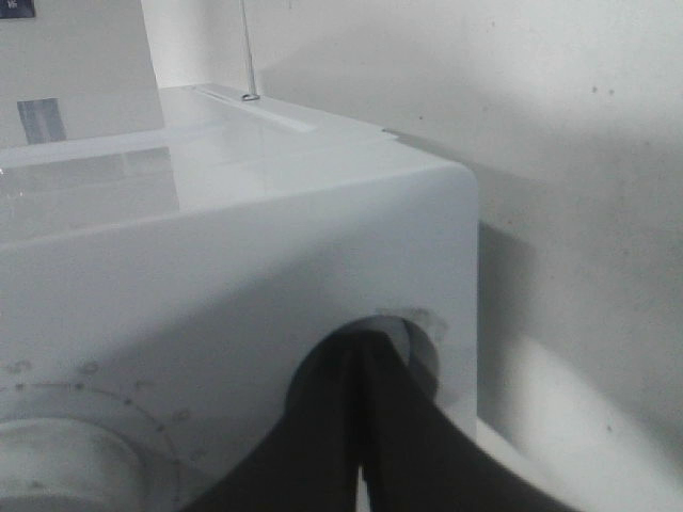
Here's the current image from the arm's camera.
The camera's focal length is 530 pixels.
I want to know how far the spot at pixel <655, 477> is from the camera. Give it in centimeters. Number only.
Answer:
10.0
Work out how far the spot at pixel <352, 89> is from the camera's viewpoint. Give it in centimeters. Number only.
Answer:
20.1
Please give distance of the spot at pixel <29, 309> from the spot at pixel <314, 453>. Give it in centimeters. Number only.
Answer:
4.7
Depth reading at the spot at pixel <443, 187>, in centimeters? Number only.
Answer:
10.4
